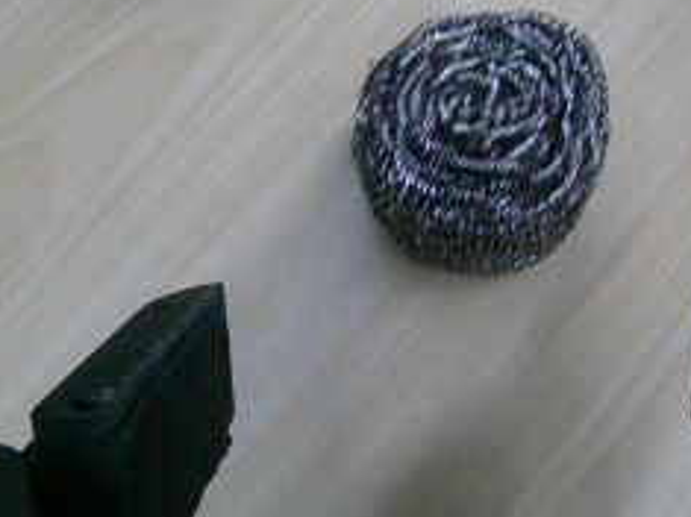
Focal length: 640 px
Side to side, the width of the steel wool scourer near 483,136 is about 5.6 cm.
